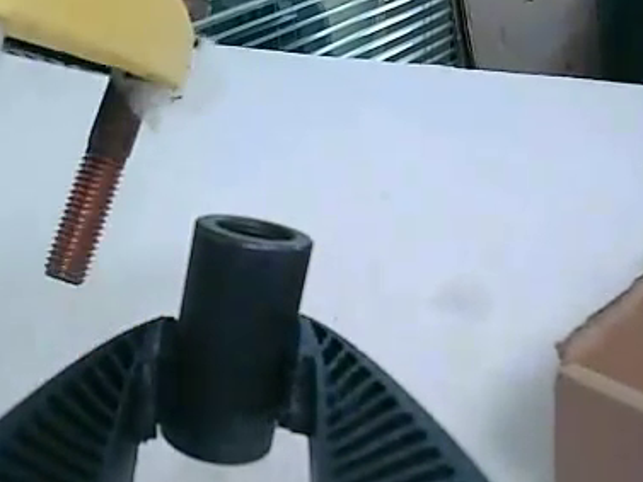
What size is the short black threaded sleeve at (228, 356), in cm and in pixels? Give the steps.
Actual size ≈ 3.9 cm
Endpoints: (206, 462), (258, 221)
Size in pixels = √((258 - 206)² + (462 - 221)²) = 247 px
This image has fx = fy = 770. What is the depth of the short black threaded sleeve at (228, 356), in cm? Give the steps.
Distance = focal length × actual size / size in pixels = 770 × 3.9 / 247 = 12.2 cm
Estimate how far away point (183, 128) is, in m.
0.447
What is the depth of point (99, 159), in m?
0.165
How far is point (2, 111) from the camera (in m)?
0.534
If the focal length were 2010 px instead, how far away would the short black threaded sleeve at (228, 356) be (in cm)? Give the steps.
Distance = focal length × actual size / size in pixels = 2010 × 3.9 / 247 = 31.7 cm
